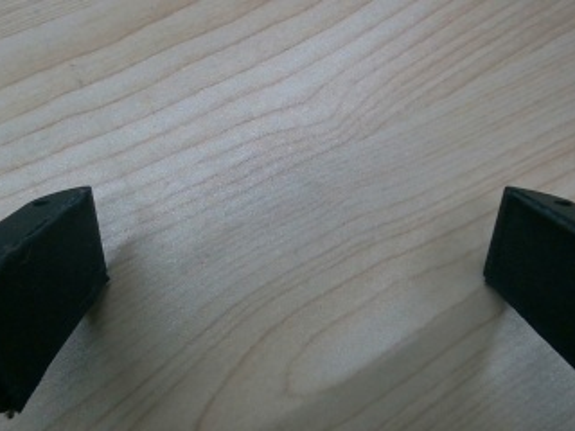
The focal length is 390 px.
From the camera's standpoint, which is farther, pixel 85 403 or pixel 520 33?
pixel 520 33

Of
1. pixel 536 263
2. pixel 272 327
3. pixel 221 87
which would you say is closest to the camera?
pixel 536 263

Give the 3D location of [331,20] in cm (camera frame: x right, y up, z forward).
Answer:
(1.5, 6.8, 13.6)

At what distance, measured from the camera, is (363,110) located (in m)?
0.125

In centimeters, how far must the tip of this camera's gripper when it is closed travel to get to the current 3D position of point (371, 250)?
2.7

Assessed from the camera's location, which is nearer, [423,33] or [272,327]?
[272,327]

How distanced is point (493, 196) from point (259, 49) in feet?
0.286

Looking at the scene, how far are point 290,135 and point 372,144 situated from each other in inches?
1.00

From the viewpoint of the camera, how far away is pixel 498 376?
0.324 feet

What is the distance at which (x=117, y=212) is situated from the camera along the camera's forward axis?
0.108 meters

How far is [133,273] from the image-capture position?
0.102 m

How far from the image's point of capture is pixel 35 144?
113 mm

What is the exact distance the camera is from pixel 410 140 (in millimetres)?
122

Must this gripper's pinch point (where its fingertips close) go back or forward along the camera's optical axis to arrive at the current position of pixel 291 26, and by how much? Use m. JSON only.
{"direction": "forward", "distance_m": 0.027}

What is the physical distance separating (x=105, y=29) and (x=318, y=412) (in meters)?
0.136

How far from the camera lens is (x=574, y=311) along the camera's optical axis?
71 mm

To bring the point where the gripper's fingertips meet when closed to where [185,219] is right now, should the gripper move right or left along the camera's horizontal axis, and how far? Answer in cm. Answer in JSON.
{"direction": "left", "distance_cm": 2.9}

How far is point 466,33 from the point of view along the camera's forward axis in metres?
0.138

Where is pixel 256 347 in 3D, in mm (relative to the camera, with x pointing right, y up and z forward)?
(-8, -33, 98)

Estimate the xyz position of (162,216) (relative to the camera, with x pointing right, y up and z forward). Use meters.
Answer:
(-0.035, 0.000, 0.108)

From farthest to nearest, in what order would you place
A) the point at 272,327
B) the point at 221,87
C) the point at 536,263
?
the point at 221,87 > the point at 272,327 > the point at 536,263

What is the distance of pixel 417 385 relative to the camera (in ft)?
0.318

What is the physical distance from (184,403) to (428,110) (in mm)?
110

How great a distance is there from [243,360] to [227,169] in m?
0.053

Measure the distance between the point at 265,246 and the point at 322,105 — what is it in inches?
1.97

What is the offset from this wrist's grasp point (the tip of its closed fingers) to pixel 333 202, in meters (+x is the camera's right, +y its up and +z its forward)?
(0.013, -0.001, 0.005)

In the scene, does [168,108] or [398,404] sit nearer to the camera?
[398,404]
